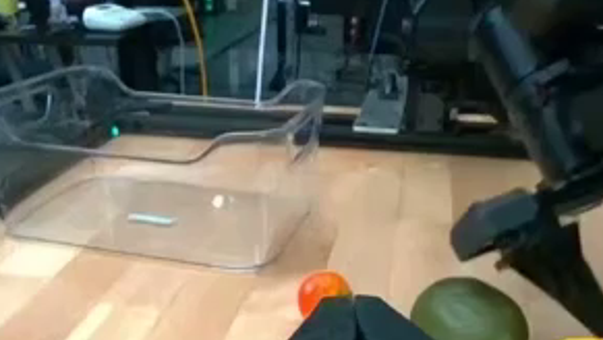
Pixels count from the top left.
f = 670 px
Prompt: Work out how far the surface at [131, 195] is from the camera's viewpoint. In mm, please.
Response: 489 mm

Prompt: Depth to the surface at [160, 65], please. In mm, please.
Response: 2184 mm

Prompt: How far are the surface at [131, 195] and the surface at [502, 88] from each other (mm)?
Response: 267 mm

